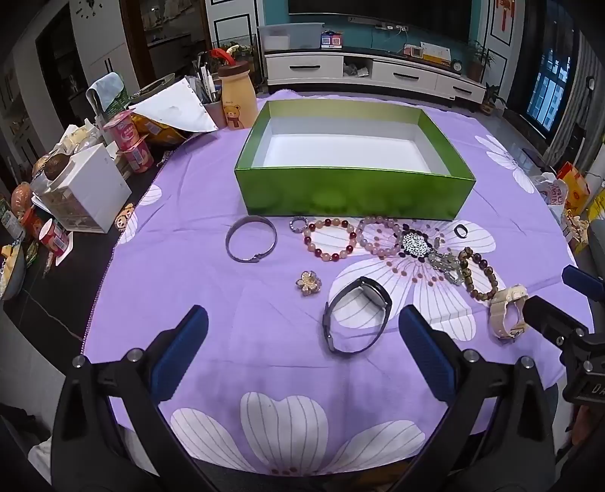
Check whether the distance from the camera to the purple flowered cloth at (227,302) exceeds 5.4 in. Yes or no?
Yes
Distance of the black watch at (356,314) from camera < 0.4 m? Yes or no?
Yes
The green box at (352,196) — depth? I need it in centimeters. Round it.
25 cm
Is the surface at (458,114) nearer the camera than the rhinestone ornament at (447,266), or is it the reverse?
The rhinestone ornament at (447,266)
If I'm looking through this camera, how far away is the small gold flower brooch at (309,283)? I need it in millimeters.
219 mm
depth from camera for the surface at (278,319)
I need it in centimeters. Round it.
21 cm
